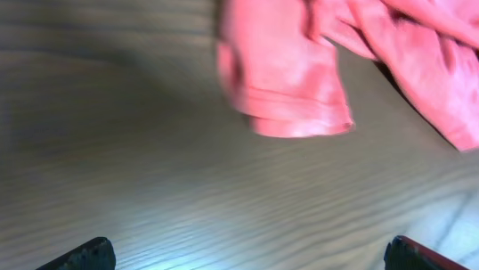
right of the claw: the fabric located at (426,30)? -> Yep.
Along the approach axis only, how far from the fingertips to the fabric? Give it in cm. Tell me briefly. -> Around 20 cm to go.
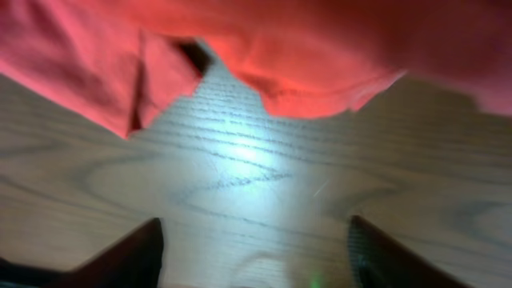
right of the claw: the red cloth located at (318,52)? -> Yep.
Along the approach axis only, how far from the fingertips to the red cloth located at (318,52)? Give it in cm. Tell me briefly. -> Around 7 cm to go.
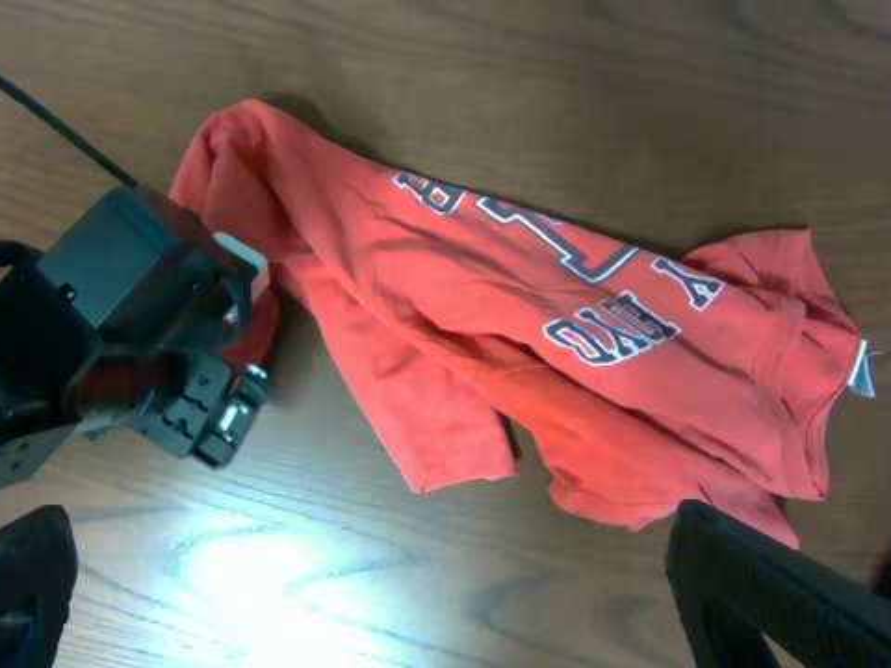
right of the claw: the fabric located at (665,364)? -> Yep.
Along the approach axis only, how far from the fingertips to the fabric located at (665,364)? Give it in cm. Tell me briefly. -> Around 27 cm to go.
